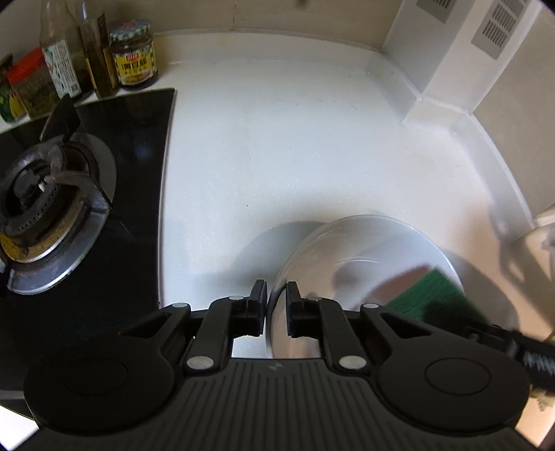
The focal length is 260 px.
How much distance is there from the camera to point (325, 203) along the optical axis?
10.46 inches

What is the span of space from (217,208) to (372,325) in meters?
0.19

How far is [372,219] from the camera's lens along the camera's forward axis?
17.0cm

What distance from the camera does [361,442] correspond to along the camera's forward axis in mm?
35

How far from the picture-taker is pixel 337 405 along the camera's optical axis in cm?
4.6

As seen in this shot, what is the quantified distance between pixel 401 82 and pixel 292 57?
7.56 inches

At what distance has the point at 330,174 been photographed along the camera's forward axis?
11.21 inches

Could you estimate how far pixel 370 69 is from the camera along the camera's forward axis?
41.0cm

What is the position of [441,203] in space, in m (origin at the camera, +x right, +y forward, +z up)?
(0.223, 0.303, 0.033)

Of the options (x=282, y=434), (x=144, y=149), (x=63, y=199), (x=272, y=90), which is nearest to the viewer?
(x=282, y=434)

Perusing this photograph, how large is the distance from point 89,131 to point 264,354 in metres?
0.33

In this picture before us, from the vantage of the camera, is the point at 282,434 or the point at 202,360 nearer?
the point at 282,434

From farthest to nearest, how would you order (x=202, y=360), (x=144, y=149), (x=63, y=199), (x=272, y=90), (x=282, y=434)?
(x=272, y=90) > (x=144, y=149) > (x=63, y=199) > (x=202, y=360) > (x=282, y=434)

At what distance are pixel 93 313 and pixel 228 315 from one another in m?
0.17

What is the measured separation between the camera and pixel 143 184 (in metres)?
0.23

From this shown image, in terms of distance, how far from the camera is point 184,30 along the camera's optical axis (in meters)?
0.30

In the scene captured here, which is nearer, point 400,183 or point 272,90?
point 400,183

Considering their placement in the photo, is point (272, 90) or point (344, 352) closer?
point (344, 352)

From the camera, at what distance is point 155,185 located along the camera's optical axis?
0.769 feet

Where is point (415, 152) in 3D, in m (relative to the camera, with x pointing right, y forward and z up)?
(0.206, 0.339, 0.113)

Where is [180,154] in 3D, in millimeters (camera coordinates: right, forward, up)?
(-107, 261, 79)

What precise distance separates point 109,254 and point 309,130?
0.874ft

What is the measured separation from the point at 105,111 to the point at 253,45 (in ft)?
0.83
